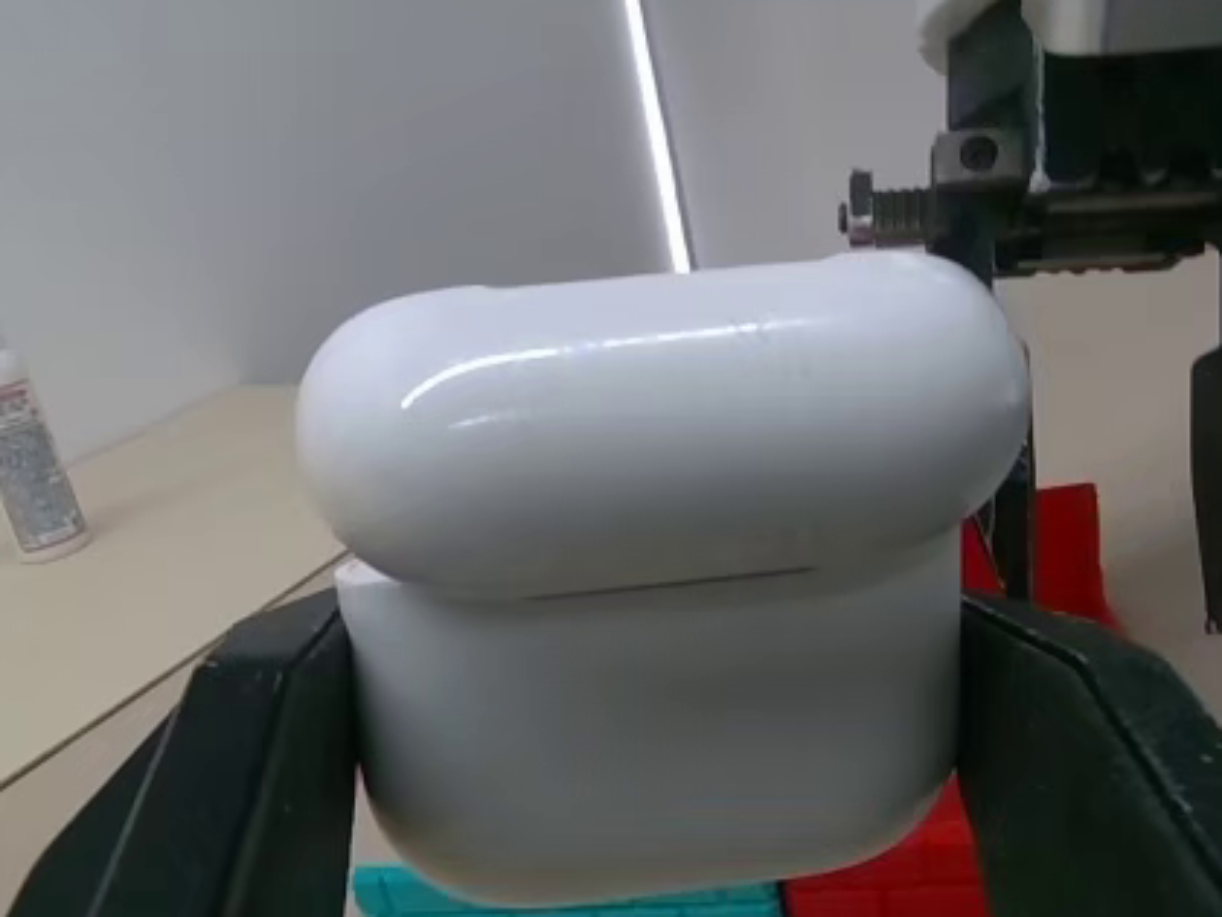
Operator: Does the case measure wider than 1 inch across? Answer yes or no.
Robot: Yes.
Operator: Report the depth value at the case.
Robot: 3 inches.
